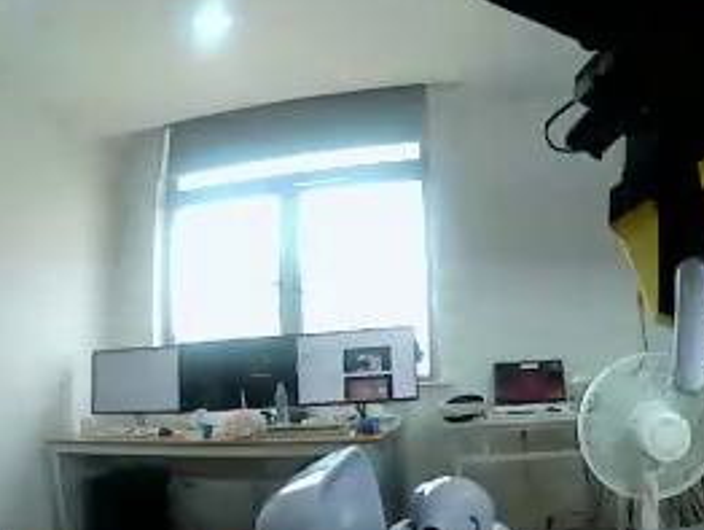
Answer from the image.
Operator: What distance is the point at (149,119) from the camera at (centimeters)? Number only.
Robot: 320.3
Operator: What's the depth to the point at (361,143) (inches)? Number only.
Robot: 122.3
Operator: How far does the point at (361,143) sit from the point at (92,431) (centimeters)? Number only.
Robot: 208.7
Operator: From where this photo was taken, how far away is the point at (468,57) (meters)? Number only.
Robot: 2.750
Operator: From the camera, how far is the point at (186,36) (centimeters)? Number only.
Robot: 246.5
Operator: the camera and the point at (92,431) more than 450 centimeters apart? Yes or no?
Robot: no
